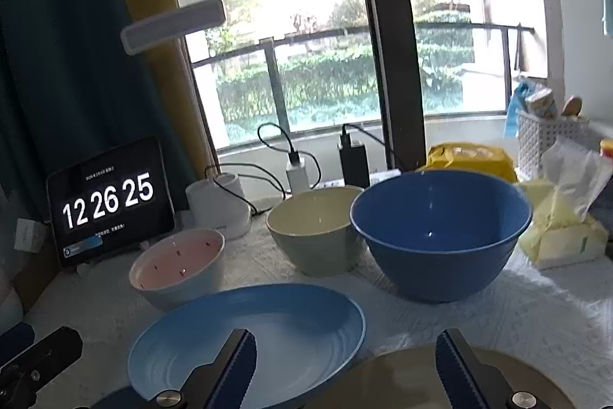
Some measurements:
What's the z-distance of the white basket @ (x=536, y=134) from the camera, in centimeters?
41cm.
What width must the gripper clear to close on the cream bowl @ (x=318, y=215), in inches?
3in.
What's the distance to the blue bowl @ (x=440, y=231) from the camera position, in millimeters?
361mm.
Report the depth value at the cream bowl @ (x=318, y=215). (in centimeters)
41cm.
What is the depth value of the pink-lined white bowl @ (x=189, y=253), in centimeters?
38cm.
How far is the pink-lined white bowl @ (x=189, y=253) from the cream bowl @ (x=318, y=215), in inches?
7in.
